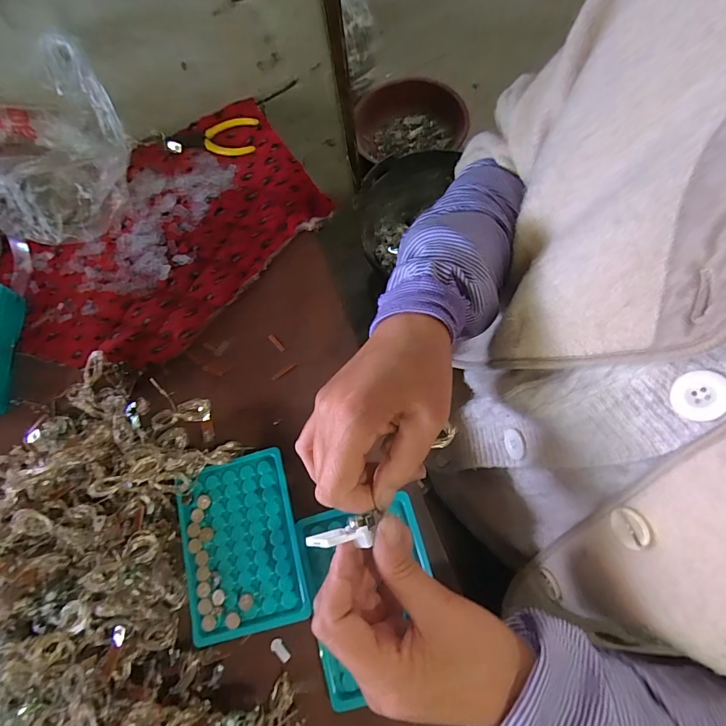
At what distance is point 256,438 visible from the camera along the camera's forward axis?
351 millimetres

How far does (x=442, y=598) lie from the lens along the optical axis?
21.4 centimetres

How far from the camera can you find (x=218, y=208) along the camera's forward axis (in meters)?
0.435

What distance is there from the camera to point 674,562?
0.209 metres

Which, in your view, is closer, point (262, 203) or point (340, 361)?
point (340, 361)

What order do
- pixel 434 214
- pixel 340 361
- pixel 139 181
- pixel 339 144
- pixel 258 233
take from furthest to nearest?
pixel 339 144, pixel 139 181, pixel 258 233, pixel 340 361, pixel 434 214

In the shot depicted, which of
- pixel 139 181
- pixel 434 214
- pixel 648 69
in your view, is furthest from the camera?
pixel 139 181

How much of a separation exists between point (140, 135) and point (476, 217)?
428 mm

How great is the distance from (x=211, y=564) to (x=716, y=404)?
0.346m

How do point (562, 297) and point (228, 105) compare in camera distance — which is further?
point (228, 105)

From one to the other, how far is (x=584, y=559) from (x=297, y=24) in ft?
1.938

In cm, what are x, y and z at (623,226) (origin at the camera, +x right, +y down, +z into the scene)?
(13.4, -7.0, 21.0)

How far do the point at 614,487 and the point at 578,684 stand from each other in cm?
10.7

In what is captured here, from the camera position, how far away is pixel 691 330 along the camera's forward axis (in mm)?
190

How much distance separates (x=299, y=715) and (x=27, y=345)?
0.437 m

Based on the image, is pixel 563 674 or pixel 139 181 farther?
pixel 139 181

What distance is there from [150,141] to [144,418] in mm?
347

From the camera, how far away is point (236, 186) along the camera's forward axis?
44.3 cm

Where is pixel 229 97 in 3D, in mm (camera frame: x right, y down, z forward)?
(-164, -323, 481)

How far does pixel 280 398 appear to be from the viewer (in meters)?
0.366

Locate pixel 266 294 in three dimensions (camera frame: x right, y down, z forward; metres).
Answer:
(-0.100, -0.069, 0.399)

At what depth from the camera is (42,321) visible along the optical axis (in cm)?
41.1

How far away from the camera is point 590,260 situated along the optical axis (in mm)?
228
